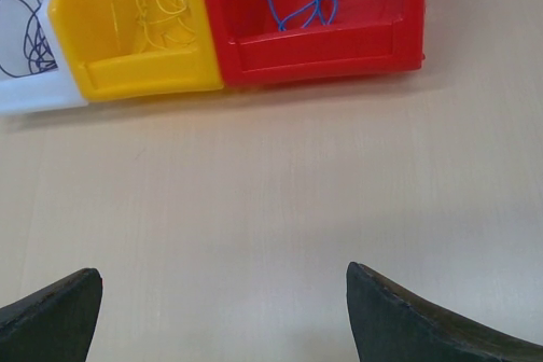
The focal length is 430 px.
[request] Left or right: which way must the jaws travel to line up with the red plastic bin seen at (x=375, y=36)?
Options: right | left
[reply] right
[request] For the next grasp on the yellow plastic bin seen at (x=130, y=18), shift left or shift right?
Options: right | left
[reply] left
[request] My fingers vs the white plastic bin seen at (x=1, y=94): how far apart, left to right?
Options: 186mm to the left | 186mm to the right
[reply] 186mm to the left
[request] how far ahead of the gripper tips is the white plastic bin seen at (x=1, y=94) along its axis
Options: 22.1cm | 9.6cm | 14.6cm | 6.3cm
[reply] 22.1cm
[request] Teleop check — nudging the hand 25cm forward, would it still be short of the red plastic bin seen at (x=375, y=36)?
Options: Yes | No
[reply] No
